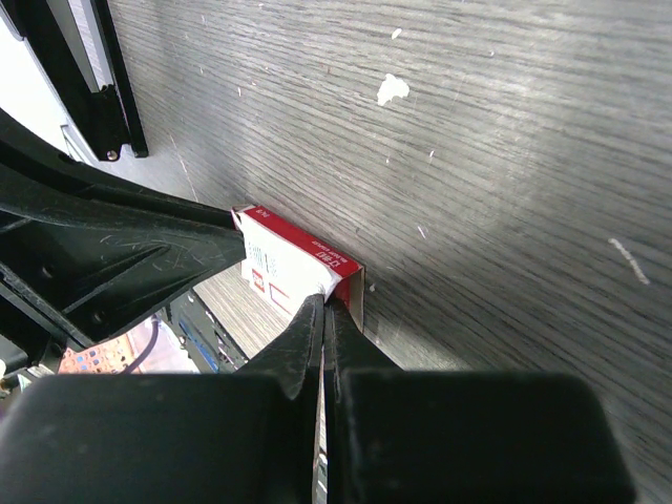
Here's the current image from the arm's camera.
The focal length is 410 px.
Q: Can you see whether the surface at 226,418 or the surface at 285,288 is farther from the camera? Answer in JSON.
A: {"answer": "surface at 285,288"}
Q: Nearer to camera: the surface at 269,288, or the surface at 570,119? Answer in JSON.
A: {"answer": "surface at 570,119"}
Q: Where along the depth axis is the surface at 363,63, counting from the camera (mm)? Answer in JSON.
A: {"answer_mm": 108}
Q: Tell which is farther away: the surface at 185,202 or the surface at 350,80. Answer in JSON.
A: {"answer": "surface at 185,202"}
